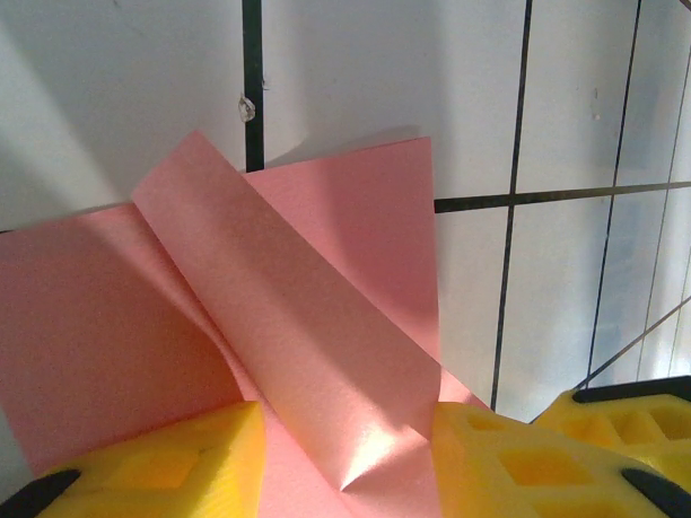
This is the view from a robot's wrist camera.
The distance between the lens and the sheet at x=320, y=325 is nine centimetres.
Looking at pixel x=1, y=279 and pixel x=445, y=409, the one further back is pixel x=445, y=409.
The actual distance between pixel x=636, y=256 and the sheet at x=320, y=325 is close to twenty-five centimetres.
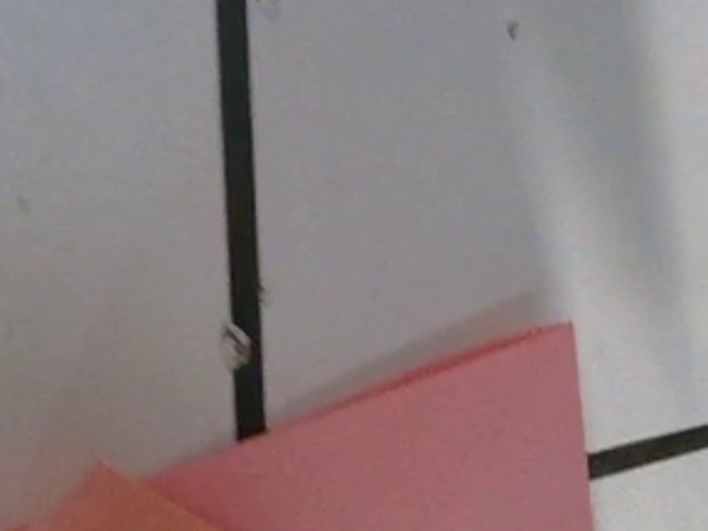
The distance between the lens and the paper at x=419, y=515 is eleven centimetres.
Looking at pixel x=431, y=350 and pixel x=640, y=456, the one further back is pixel x=640, y=456.
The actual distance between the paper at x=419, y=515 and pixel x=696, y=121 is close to eight centimetres.
